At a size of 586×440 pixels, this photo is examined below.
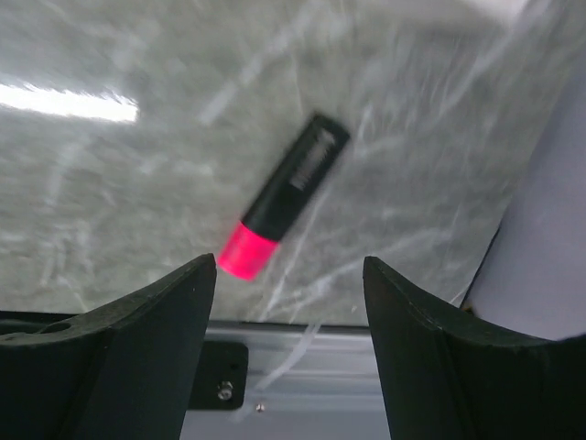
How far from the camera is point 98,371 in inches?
2.55

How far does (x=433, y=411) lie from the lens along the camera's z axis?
70mm

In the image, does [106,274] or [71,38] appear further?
[106,274]

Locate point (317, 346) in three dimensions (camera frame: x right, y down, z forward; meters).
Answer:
(0.013, 0.097, 0.274)

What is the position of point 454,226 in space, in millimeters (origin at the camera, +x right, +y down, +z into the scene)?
(102, 6, 235)

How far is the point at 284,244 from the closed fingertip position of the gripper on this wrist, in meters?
0.079

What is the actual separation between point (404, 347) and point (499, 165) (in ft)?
0.563

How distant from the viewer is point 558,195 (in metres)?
0.226

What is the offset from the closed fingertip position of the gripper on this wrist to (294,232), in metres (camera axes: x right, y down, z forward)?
(0.002, -0.010, 0.075)

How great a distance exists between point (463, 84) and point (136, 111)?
170mm

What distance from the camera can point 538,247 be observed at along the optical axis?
0.244 metres

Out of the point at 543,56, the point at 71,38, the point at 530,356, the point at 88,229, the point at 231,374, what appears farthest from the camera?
the point at 231,374

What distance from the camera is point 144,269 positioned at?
0.227 meters

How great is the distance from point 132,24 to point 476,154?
19.3 cm

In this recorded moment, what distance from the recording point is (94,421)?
0.222 ft

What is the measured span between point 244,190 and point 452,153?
0.402 ft

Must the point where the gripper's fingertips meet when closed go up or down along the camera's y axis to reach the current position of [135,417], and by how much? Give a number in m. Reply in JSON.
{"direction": "down", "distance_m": 0.026}

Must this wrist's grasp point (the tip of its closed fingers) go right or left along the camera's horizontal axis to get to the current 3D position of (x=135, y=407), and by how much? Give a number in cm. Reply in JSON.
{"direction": "left", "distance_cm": 3.1}

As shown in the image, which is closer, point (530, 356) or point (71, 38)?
point (530, 356)

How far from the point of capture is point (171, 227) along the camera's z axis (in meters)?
0.214

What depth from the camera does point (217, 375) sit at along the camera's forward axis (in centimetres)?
27.3

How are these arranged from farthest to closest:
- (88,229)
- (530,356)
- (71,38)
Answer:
(88,229), (71,38), (530,356)

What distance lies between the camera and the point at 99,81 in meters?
0.171

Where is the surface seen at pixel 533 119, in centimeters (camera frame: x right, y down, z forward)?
(13.3, -5.6, 20.3)

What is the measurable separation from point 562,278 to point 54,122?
1.002 ft

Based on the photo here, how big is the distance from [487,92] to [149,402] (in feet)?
0.680
